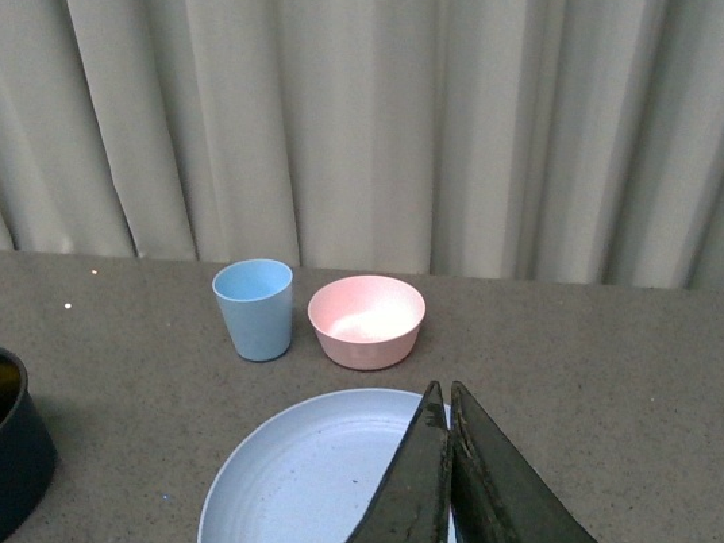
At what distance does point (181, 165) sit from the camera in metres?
0.689

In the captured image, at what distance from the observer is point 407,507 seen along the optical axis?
0.068 metres

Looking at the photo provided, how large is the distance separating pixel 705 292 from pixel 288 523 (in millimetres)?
572

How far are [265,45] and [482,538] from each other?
58.4cm

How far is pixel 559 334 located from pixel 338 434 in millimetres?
280

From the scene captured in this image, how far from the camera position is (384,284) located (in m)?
0.614

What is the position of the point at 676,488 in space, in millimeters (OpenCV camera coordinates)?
(246, 170, 406)

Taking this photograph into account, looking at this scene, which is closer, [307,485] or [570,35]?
[307,485]

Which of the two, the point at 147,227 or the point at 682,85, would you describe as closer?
the point at 682,85

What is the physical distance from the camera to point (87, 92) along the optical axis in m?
0.643

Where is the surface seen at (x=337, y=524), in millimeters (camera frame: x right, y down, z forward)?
(-18, 181, 383)

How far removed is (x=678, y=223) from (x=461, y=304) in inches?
10.85

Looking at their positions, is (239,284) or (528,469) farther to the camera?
(239,284)

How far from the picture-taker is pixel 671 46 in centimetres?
55.3

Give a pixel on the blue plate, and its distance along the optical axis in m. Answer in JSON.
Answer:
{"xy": [293, 501], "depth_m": 0.402}

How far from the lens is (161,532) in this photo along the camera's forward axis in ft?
1.297

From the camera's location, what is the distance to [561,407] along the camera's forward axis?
486 millimetres

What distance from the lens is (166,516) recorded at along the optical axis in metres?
0.407
